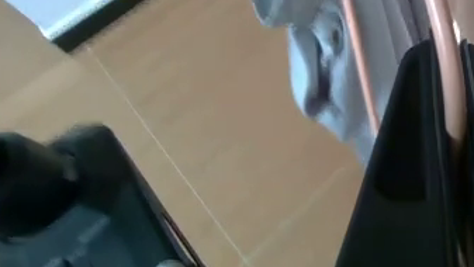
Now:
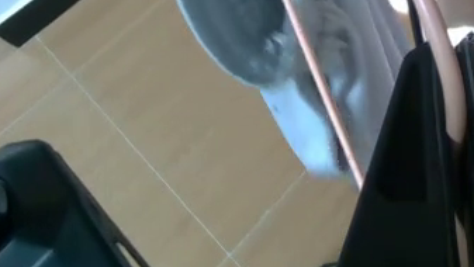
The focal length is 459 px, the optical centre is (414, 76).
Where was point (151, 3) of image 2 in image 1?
[193, 19]
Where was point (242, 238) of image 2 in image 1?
[260, 245]
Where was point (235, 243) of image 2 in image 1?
[253, 250]
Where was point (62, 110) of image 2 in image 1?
[103, 113]
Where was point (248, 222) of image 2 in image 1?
[266, 231]
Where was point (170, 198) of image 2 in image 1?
[196, 203]
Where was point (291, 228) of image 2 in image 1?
[307, 239]
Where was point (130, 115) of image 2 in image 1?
[164, 122]
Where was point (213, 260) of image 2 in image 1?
[230, 265]
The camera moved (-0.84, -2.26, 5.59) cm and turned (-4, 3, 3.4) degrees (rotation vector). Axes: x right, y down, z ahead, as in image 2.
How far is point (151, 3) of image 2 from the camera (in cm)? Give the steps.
Same point in image 1: (193, 19)
Lens distortion: small
Corrected for the turn = (193, 19) rotated by (4, -3, -3.4) degrees = (156, -1)
Disparity in x = 156 - 151 = 5 px, too small to triangulate
Depth: about 166.0 cm
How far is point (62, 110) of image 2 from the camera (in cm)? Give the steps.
Same point in image 1: (103, 113)
Lens distortion: too large to triangulate
Depth: about 152.6 cm
